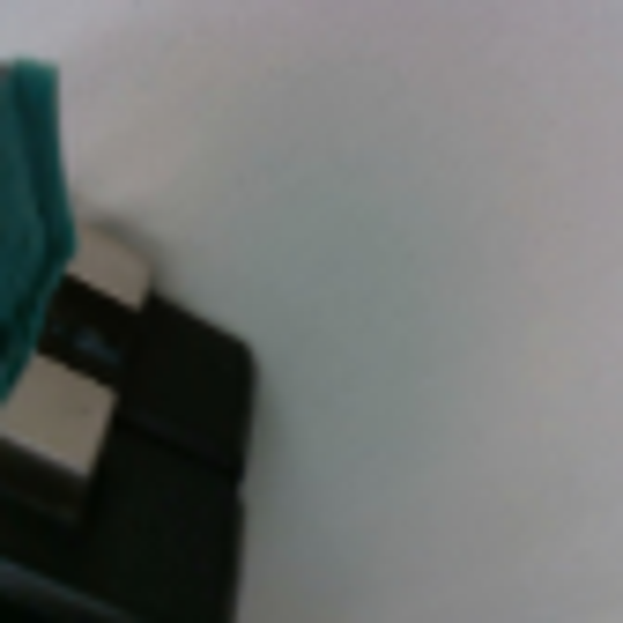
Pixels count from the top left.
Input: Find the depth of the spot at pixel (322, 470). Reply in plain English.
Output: About 11.1 inches.
